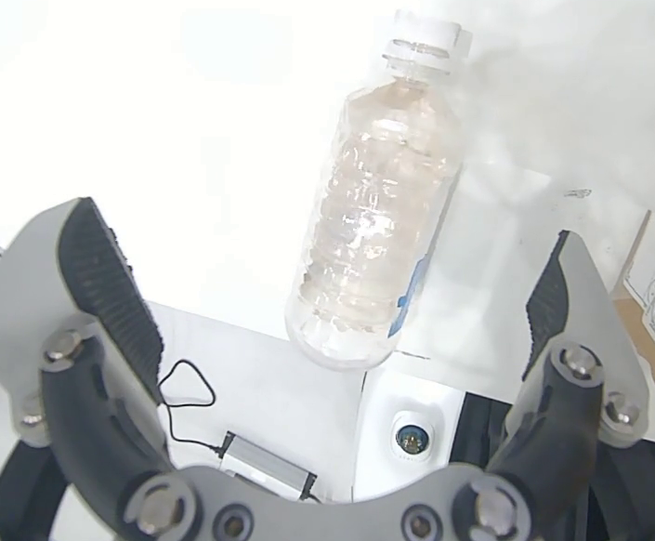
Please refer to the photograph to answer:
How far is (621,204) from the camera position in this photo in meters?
0.225

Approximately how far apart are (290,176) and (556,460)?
8.80 inches

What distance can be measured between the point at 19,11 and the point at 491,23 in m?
0.293

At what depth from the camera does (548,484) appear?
0.068 meters

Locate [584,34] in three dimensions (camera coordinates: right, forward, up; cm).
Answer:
(12.2, 19.2, 11.0)

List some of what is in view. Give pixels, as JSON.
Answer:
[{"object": "clear plastic bottle", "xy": [378, 213]}]

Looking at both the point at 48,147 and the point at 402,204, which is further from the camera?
the point at 48,147

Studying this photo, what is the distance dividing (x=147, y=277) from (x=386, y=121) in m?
0.234

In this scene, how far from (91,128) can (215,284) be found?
0.449 ft

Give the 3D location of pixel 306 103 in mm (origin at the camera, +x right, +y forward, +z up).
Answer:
(-12, 244, 95)

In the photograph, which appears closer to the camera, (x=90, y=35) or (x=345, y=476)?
(x=90, y=35)

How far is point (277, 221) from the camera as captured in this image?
286 millimetres

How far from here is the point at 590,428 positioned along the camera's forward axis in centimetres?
7.8

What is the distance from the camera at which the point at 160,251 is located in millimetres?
325

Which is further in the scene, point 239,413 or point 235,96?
point 239,413

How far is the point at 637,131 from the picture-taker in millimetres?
206

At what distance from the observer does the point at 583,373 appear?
0.086m

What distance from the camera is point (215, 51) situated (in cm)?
24.3
